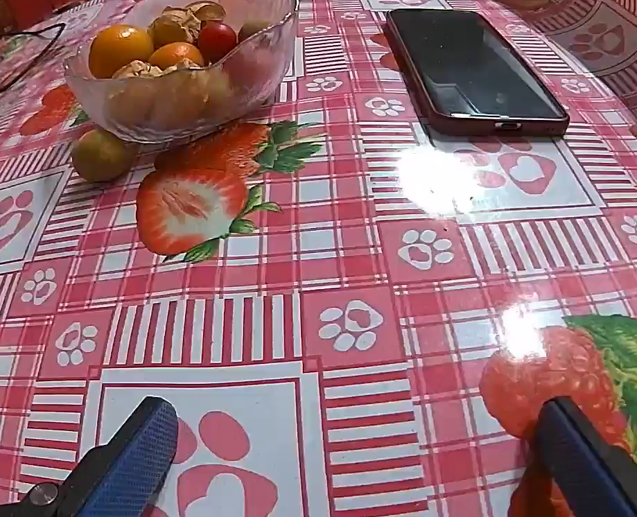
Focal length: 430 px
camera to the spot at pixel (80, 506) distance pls ~5.3 centimeters
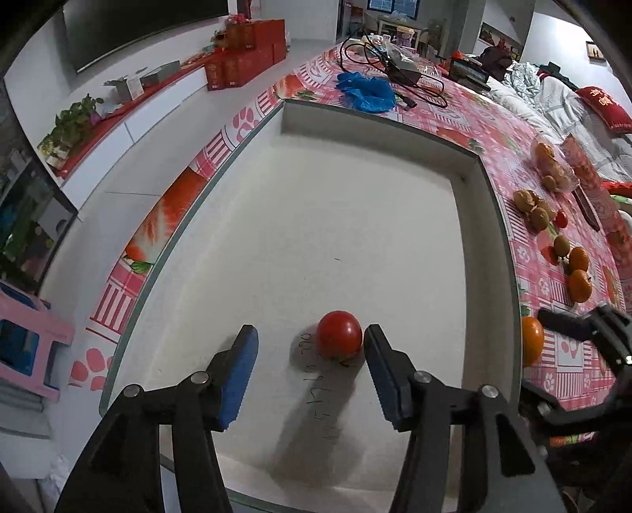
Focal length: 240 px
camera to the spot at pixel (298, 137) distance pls ~21.5 centimeters
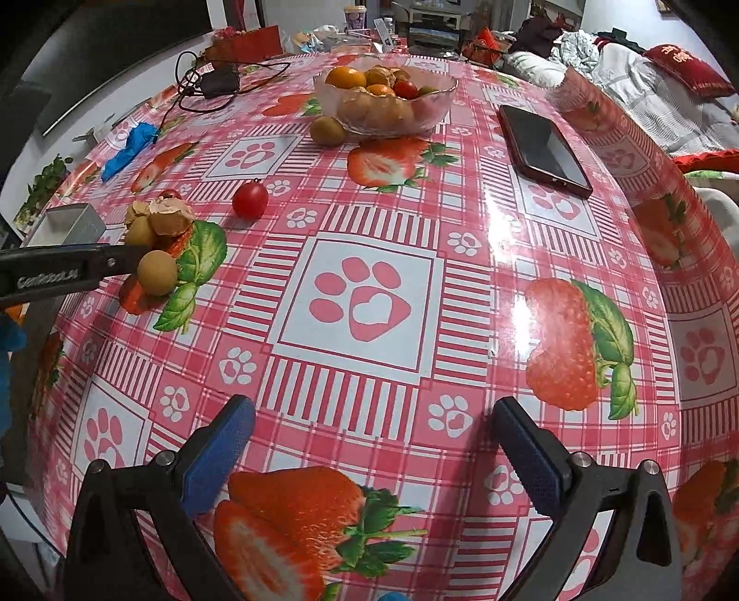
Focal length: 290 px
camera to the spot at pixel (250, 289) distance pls ~13.5 centimeters
